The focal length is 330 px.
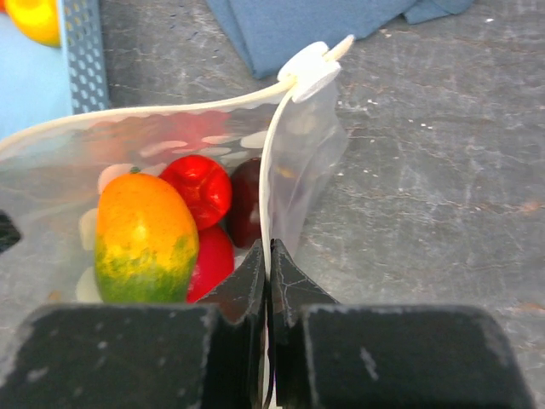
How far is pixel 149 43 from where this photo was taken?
0.37 m

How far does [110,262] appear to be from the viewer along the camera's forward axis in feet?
0.61

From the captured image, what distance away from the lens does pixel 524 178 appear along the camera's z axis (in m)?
0.34

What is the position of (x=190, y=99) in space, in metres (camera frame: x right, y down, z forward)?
(-0.090, -0.117, 0.364)

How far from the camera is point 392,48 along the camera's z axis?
35.2 cm

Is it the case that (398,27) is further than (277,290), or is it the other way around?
(398,27)

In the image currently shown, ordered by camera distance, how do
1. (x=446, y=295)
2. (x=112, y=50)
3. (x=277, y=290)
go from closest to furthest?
(x=277, y=290), (x=446, y=295), (x=112, y=50)

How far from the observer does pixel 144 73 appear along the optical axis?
0.37 metres

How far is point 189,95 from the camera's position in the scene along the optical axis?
364mm

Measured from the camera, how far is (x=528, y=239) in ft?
1.09

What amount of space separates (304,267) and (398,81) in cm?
21.9

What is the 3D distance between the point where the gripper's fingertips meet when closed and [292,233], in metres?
0.19

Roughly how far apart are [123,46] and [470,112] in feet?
1.26

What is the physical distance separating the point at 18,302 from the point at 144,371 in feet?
1.42

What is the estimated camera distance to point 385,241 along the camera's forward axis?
1.117ft

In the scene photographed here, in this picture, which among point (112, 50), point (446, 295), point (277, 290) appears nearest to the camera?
point (277, 290)

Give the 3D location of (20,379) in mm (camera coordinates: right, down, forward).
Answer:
(-23, 16, 30)

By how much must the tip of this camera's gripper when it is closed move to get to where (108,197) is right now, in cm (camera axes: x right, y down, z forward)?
(-9.4, -2.2, 4.3)

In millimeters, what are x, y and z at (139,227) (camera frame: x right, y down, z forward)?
(-75, 13, 187)

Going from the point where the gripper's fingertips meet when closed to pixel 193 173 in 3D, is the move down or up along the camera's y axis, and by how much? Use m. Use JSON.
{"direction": "up", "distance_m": 0.038}

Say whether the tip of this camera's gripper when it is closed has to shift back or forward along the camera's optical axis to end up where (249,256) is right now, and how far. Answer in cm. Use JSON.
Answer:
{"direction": "back", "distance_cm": 3.0}

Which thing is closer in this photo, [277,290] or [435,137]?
[277,290]

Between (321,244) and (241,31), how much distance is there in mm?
236

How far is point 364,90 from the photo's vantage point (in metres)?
0.35

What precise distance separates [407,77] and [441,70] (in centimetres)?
3.6

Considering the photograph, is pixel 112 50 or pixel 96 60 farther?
pixel 112 50

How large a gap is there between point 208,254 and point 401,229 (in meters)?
0.21
